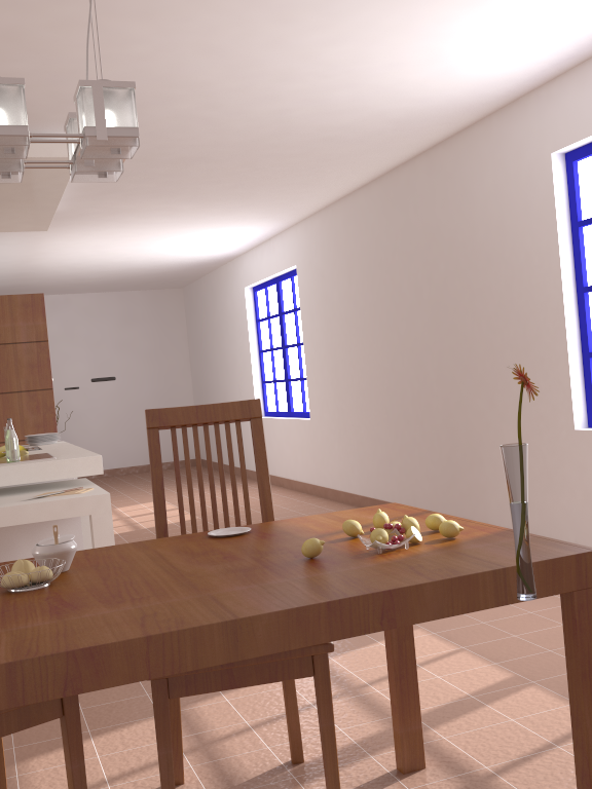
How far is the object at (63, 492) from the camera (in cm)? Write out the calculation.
Opposite edges: (34, 497), (89, 490)
Actual size ~ 27.3 cm
Size in pixels = sqrt((89 - 34)**2 + (497 - 490)**2) = 55 px
Focal length ~ 910 px
Depth = focal length * actual size / size in pixels = 910 * 27.3 / 55 = 451.7 cm
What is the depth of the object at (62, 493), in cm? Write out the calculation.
Opposite edges: (32, 498), (93, 488)
Actual size ~ 30.4 cm
Size in pixels = sqrt((93 - 32)**2 + (498 - 488)**2) = 62 px
Depth = focal length * actual size / size in pixels = 910 * 30.4 / 62 = 446.2 cm
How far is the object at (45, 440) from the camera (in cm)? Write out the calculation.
Opposite edges: (26, 439), (60, 439)
Actual size ~ 24.4 cm
Size in pixels = 60 - 26 = 34 px
Depth = focal length * actual size / size in pixels = 910 * 24.4 / 34 = 653.1 cm
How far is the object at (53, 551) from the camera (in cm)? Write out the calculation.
Opposite edges: (33, 553), (75, 553)
Actual size ~ 9.1 cm
Size in pixels = 75 - 33 = 42 px
Depth = focal length * actual size / size in pixels = 910 * 9.1 / 42 = 197.2 cm
